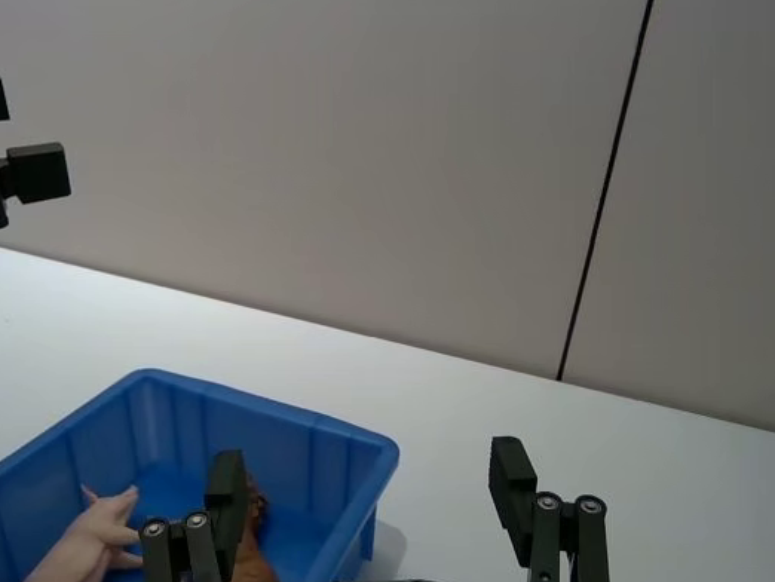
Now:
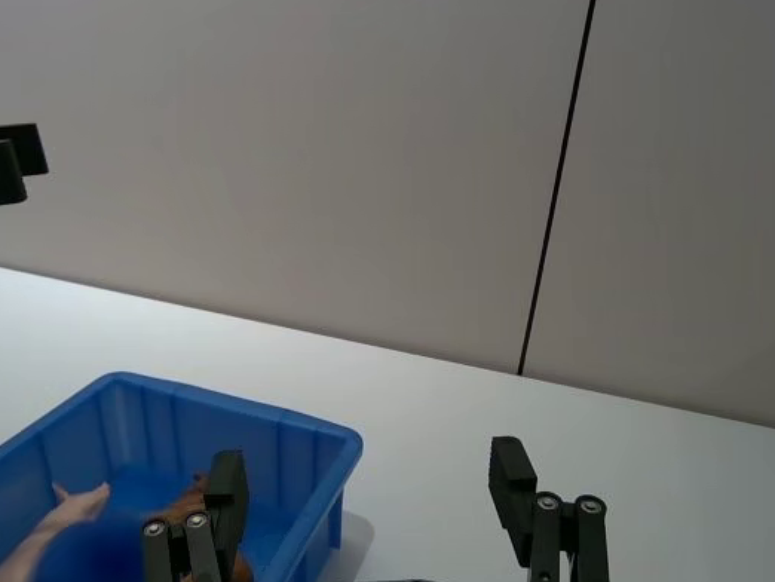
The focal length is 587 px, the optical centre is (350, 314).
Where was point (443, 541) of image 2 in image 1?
[481, 556]
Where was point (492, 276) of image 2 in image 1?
[533, 277]
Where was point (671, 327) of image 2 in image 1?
[726, 335]
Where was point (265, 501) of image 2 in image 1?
[295, 507]
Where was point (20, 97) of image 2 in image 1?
[54, 87]
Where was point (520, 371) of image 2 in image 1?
[559, 377]
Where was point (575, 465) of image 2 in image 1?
[620, 479]
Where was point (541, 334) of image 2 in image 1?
[584, 339]
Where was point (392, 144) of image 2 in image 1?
[433, 138]
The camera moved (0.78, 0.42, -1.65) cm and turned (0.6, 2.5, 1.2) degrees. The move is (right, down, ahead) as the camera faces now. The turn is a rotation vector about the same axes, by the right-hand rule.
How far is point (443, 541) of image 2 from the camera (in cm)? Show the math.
In image 1: (481, 556)
Lens distortion: small
Without the rotation = (481, 556) rotated by (-0.6, -2.5, -1.2) degrees = (460, 559)
Shift in y = 559 - 541 = 18 px
Pixels from centre = 559 - 314 = 245 px
Depth = (focal length × move down - pixels from centre × move ahead) / shift = (587 × 0.42 - 245 × (-1.65)) / 18 = (246.54 - (-404.25)) / 18 = 650.79 / 18 = 36.2 cm
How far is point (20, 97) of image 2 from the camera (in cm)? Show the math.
In image 1: (54, 87)
Lens distortion: small
Without the rotation = (54, 87) rotated by (-0.6, -2.5, -1.2) degrees = (18, 95)
Shift in x = 18 - 20 = -2 px, too small to triangulate
Depth by eye ≈ 59.8 cm
